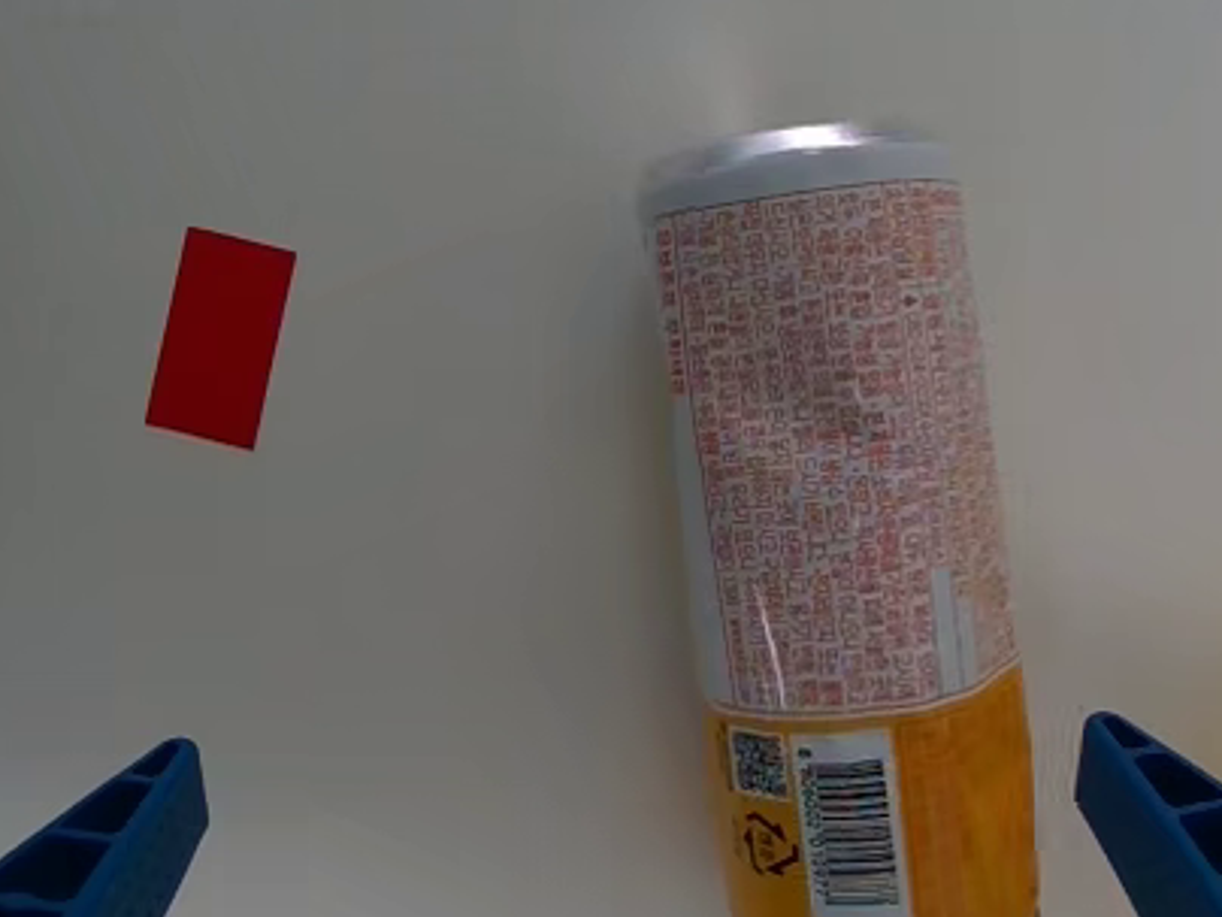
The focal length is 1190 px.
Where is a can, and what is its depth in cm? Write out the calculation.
Pixel: (830, 585)
Edge pixels: (689, 583), (1002, 546)
Size in the image = √((1002 − 689)² + (583 − 546)²) = 315 px
True size ≈ 4.9 cm
Depth = focal length × true size ÷ size in the image = 1190 × 4.9 ÷ 315 = 18.5 cm
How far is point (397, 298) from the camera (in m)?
0.213
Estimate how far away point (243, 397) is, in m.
0.209
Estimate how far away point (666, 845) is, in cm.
22.3
